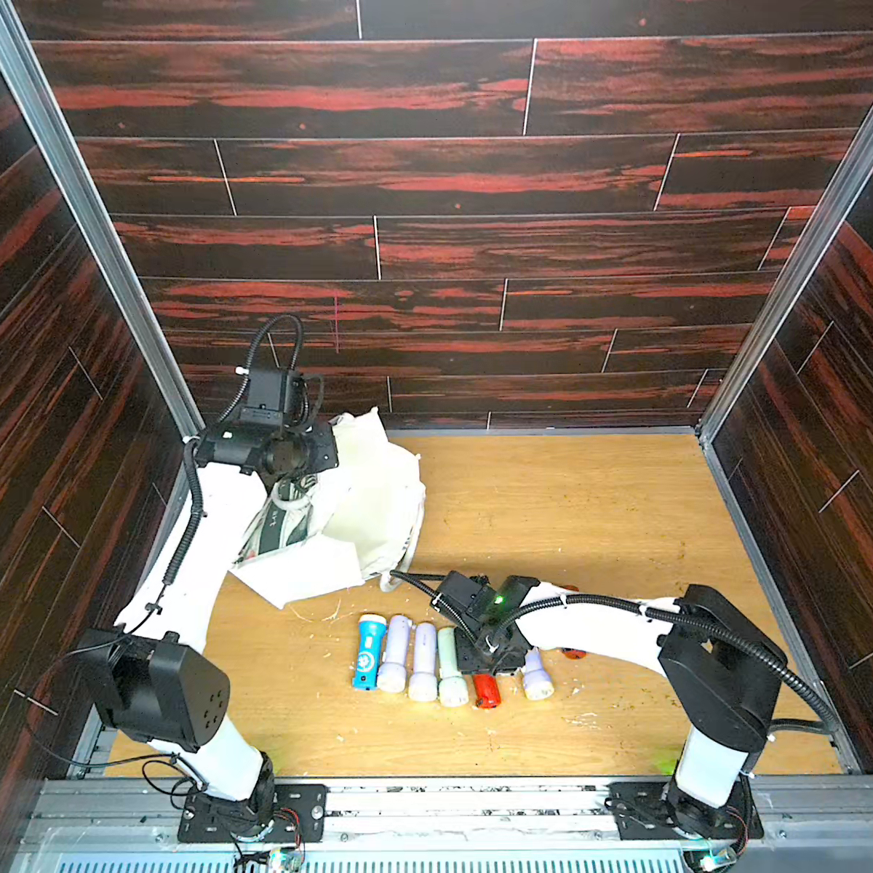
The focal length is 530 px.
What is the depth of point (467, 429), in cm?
123.9
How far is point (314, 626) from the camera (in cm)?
93.5
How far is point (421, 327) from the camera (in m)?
1.016
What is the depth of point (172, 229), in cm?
88.3
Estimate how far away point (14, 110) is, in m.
0.728
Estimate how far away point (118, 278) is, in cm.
92.9
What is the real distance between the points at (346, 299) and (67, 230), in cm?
44.3
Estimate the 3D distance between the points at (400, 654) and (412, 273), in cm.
64.9
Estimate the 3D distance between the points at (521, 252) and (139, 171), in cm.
61.3
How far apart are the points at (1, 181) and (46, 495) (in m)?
0.422
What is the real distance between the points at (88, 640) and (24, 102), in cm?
76.4
